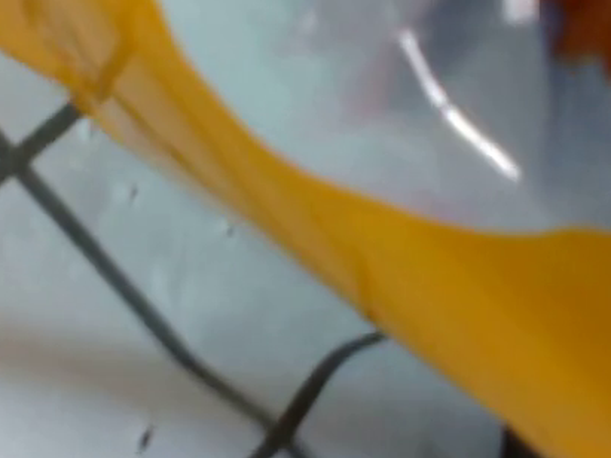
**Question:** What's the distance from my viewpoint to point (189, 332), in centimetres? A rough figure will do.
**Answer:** 12 centimetres

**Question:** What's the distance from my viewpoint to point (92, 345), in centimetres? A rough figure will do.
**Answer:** 11 centimetres

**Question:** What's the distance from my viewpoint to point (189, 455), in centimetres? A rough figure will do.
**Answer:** 12 centimetres

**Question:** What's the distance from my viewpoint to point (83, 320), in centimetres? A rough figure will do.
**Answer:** 11 centimetres

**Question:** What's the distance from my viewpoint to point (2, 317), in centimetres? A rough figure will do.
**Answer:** 11 centimetres

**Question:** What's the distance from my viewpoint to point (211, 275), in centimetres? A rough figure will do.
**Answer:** 12 centimetres

